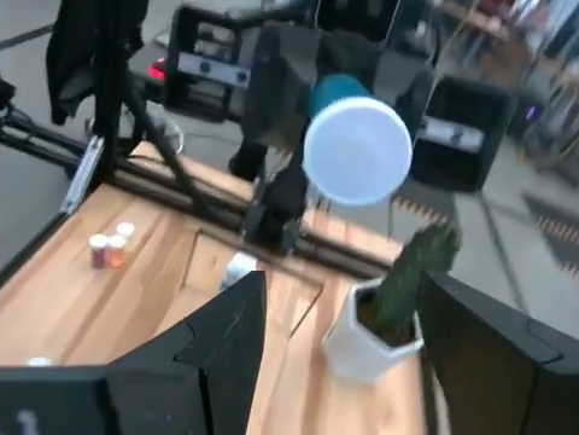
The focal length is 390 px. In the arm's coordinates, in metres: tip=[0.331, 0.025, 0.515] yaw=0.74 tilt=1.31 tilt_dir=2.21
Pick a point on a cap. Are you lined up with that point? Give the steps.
Cap: pixel (358, 150)
Spot straight below the gripper: below the image
Gap right in the image ≈ -0.010 m
Gap up in the image ≈ 0.013 m
Image right, in the arm's axes = (cos(yaw), sin(yaw)) = (cos(0.74), sin(0.74)) = (0.738, 0.674)
Image up, in the arm's axes = (-sin(yaw), cos(yaw)) = (-0.674, 0.738)
Move = gap right × image right + gap up × image up = -0.010 × (0.738, 0.674) + 0.013 × (-0.674, 0.738) = (-0.016, 0.003) m
New position = tip + move = (0.331, 0.025) + (-0.016, 0.003) = (0.315, 0.028) m
Length of the move = √((-0.016)² + 0.003²) = 0.016 m
Lined up (within 0.02 m)? 0.016 < 0.02, so yes
